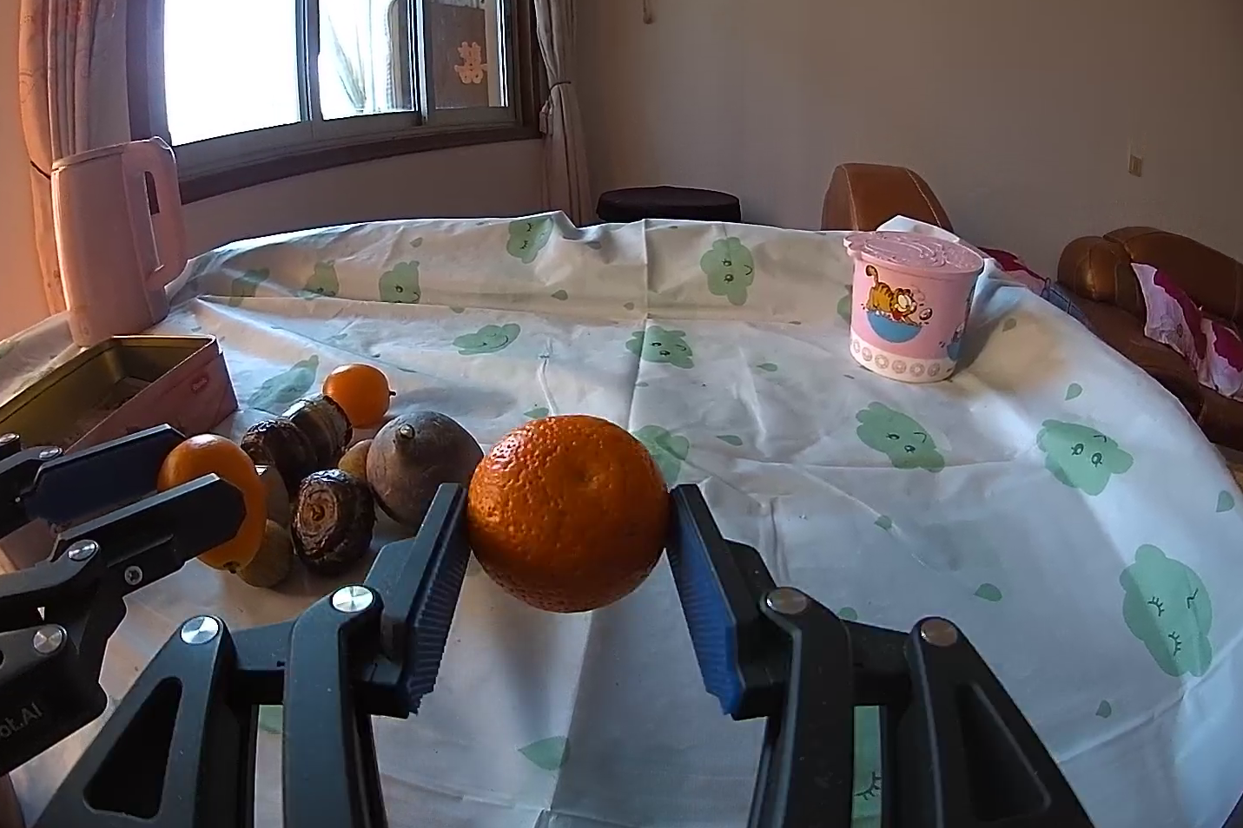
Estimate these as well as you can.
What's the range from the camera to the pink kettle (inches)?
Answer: roughly 15.8 inches
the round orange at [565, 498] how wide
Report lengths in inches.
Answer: roughly 1.7 inches
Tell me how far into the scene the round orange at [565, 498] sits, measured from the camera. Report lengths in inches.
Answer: roughly 4.1 inches
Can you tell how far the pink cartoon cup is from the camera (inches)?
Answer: roughly 10.8 inches
